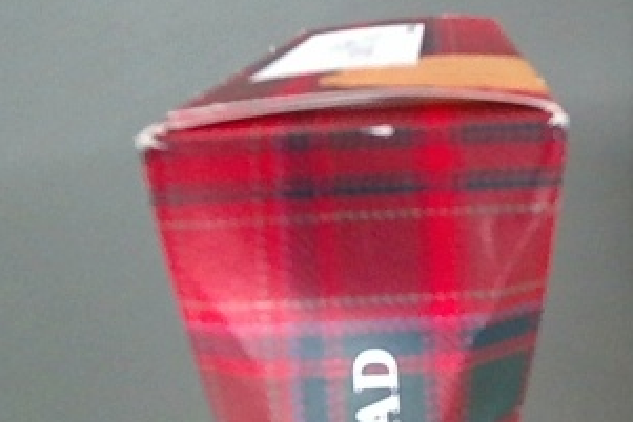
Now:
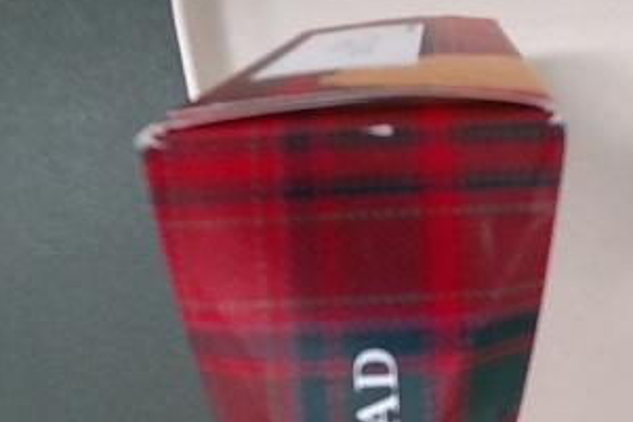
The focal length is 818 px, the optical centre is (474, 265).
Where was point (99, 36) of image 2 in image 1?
out of view
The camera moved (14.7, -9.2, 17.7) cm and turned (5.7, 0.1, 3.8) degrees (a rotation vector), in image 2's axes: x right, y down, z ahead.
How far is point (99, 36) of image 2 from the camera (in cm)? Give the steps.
Same point in image 1: out of view, so can't triangulate
Depth ~ 22.2 cm
